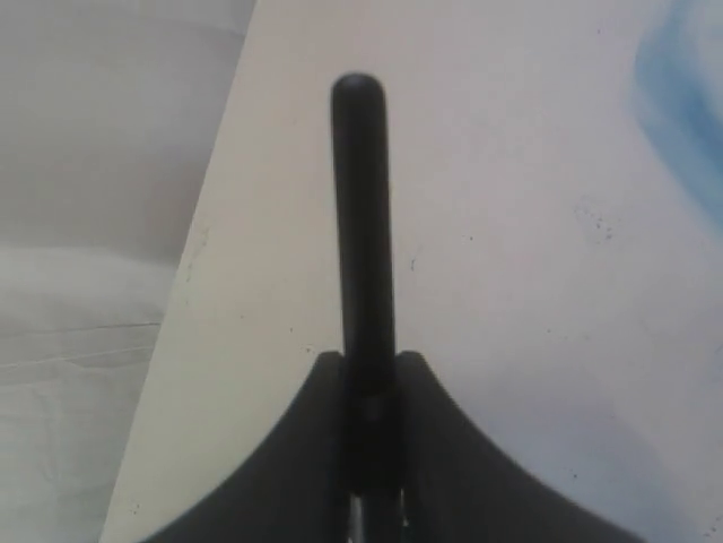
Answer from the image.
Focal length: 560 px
Of the spot at column 255, row 136 and the spot at column 267, row 515, the lower depth value goes to the spot at column 267, row 515.
Looking at the spot at column 253, row 382 and the spot at column 119, row 134, what sits nearer the lens is the spot at column 253, row 382.
As far as I can tell, the spot at column 76, row 222 is 21.6 inches from the camera.
Out of the spot at column 18, row 229 and the spot at column 237, row 77, closest to the camera is the spot at column 237, row 77.
From the spot at column 76, row 222 to the spot at column 255, row 136 it is 10.3 inches.
